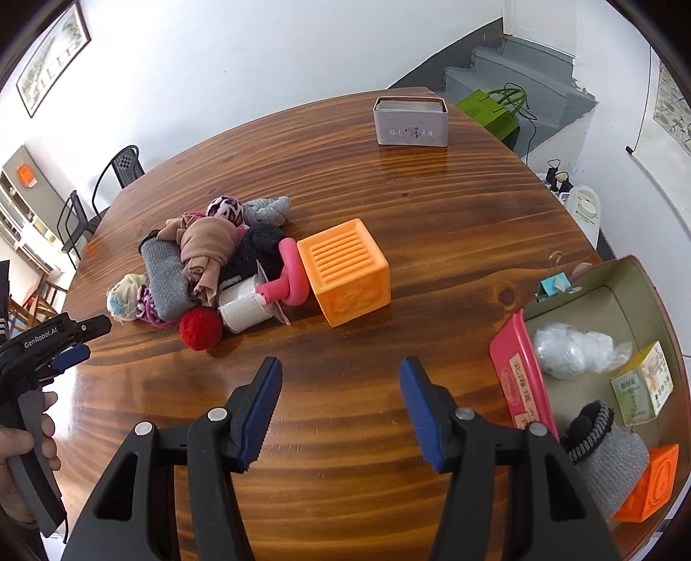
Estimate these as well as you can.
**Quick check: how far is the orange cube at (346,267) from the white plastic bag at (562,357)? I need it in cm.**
16.5 cm.

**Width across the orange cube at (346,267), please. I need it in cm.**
5.3 cm.

